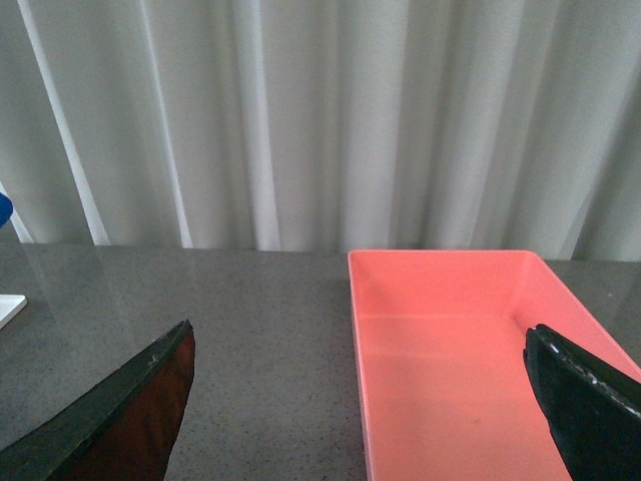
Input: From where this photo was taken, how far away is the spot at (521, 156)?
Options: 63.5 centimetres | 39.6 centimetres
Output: 63.5 centimetres
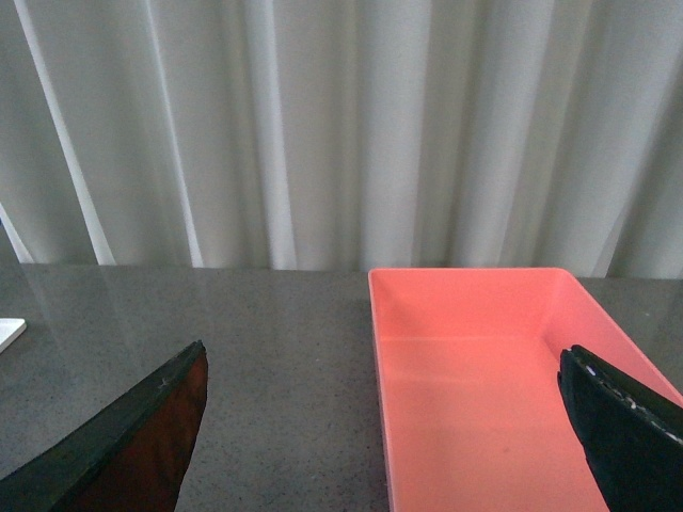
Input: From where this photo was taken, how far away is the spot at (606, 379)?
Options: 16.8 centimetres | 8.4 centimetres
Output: 8.4 centimetres
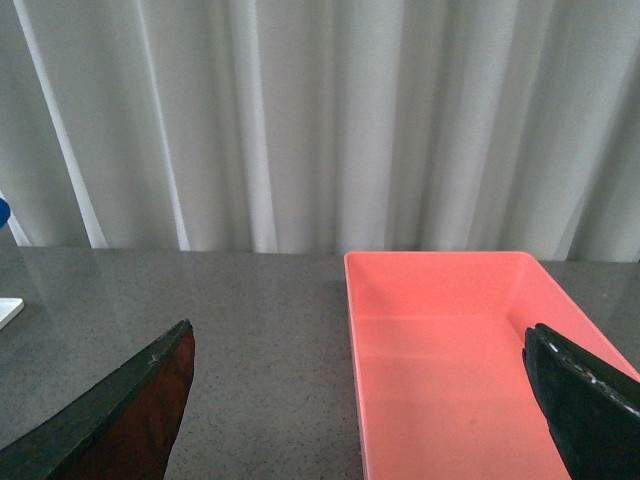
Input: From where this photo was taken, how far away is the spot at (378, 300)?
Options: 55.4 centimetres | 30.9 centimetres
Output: 55.4 centimetres
